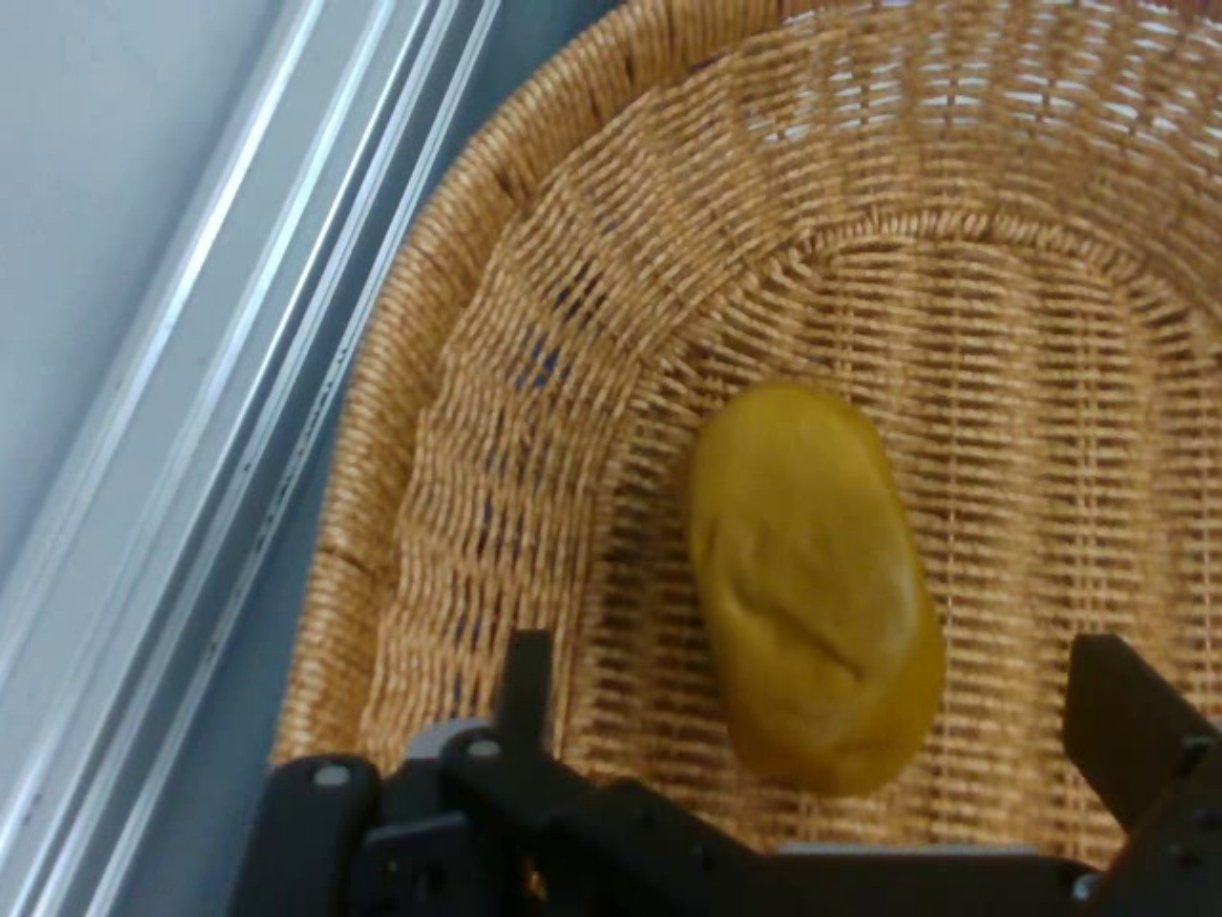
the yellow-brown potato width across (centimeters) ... 4.5
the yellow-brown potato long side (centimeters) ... 8.8
